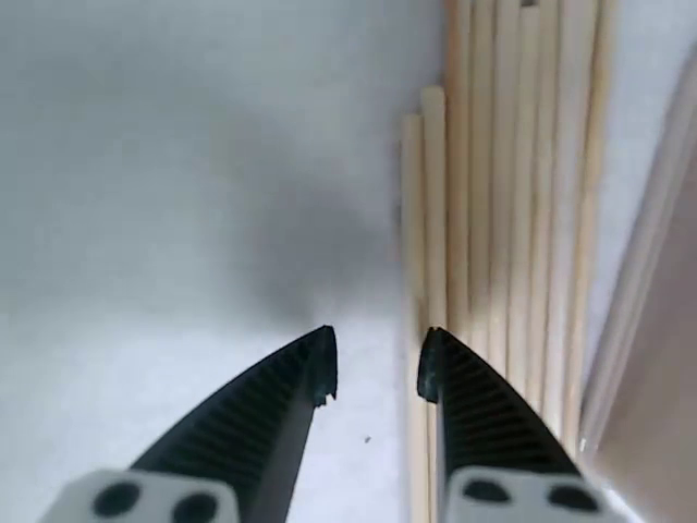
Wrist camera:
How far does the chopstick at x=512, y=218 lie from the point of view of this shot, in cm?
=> 13.1
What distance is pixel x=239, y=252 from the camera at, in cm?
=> 11.9
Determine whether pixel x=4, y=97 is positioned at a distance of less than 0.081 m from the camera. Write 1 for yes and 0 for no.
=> 0
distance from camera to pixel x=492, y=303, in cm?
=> 13.7
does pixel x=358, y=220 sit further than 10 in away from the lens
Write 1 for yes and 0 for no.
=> 0
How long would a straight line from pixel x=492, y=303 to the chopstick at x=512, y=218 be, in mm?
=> 24
